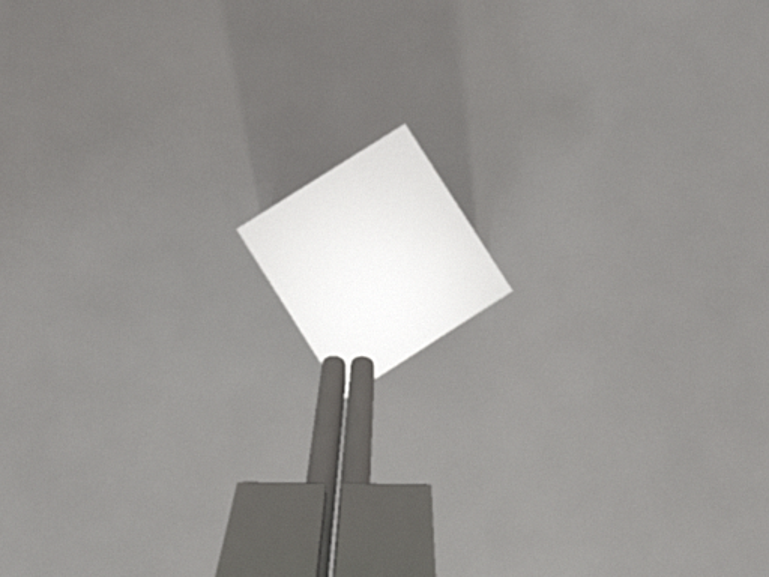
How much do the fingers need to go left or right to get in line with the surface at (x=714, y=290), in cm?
12.4 centimeters right
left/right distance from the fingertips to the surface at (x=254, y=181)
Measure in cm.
4.0 centimeters left
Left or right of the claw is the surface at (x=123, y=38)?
left
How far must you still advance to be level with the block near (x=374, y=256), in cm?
4.2 centimeters
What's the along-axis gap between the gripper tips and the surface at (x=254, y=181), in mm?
104 millimeters
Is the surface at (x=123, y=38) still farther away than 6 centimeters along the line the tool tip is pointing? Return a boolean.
true
